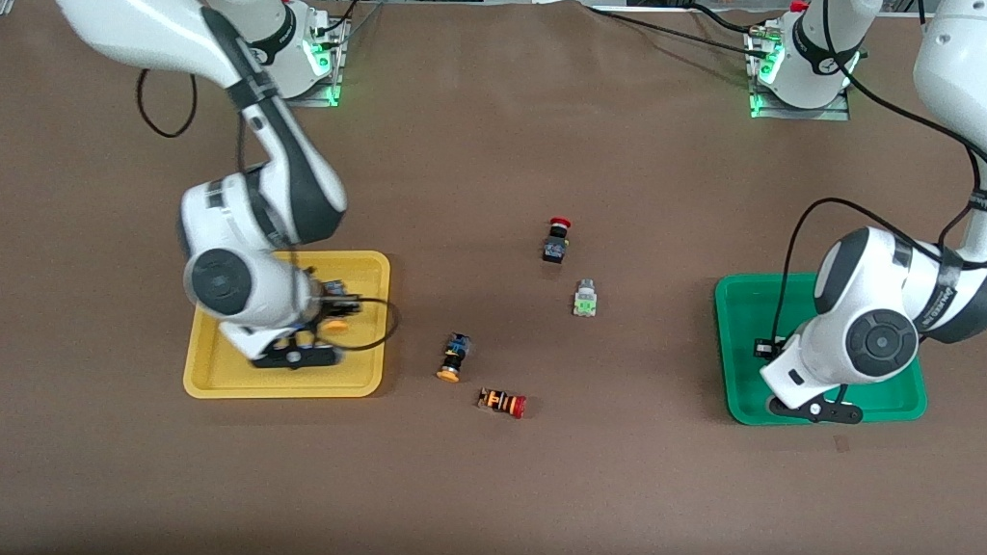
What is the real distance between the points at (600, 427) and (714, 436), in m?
0.19
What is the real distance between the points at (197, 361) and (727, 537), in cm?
92.0
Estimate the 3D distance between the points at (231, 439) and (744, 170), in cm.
103.9
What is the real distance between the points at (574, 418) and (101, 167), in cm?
102.6
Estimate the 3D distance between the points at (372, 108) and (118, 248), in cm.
53.7
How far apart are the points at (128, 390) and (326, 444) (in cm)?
36.0
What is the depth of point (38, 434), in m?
1.05
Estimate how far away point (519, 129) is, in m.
1.22
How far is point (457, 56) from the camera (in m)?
1.28
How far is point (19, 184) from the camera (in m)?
1.20
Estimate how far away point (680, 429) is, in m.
1.05
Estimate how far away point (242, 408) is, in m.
1.06
